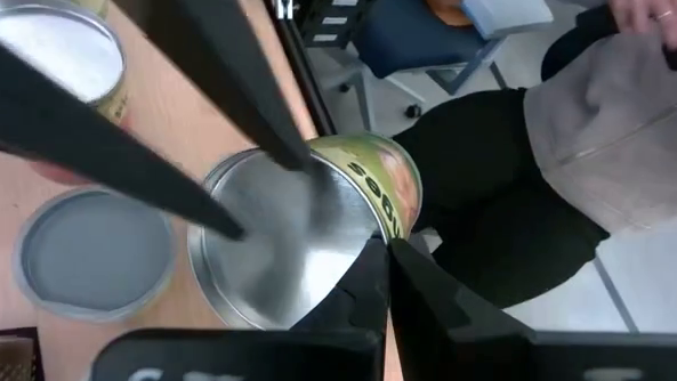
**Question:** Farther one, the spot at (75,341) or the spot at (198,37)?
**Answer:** the spot at (75,341)

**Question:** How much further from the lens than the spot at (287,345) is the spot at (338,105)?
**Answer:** 1437 mm

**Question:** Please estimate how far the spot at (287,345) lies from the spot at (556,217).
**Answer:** 745 mm

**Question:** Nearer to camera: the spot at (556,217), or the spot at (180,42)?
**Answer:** the spot at (180,42)

